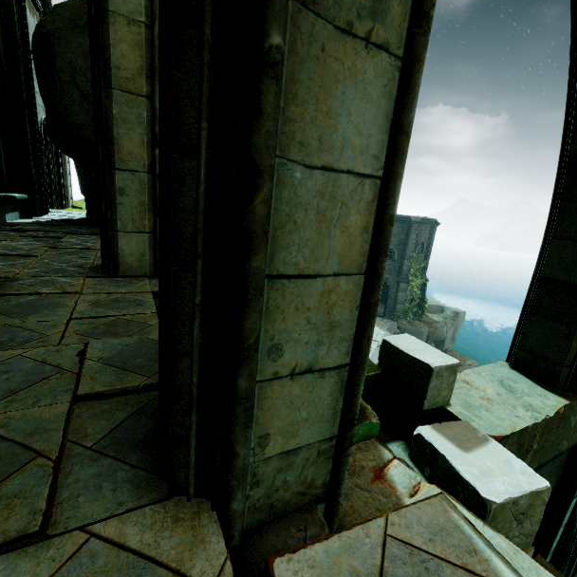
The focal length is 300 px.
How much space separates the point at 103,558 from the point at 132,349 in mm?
1479

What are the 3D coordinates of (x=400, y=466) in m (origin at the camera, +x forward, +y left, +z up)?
(1.97, -0.73, -1.17)

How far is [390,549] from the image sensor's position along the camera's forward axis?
1.19 m

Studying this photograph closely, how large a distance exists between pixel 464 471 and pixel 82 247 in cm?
726

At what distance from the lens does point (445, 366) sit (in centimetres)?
247

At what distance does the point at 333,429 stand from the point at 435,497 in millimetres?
627

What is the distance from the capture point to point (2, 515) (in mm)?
1112

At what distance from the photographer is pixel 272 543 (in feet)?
4.07

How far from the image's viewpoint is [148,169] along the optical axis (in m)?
4.43

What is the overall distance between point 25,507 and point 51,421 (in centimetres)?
50

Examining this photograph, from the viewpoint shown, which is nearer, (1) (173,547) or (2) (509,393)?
(1) (173,547)

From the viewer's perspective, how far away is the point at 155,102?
4234 millimetres

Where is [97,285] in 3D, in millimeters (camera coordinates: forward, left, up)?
(4100, 2541, 44)

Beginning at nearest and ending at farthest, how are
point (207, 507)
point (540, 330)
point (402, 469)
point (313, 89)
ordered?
point (313, 89) → point (207, 507) → point (402, 469) → point (540, 330)

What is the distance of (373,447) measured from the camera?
2097 mm

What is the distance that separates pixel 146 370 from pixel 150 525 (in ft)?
3.51

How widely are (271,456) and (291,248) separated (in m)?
0.85

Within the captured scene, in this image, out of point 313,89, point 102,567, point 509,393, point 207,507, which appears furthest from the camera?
point 509,393

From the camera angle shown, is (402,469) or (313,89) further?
(402,469)

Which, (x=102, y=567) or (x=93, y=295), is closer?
(x=102, y=567)

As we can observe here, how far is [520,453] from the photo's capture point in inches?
106

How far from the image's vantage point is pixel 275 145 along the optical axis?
34.1 inches

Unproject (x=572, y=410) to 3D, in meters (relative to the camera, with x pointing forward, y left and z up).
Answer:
(3.11, -2.98, -1.28)
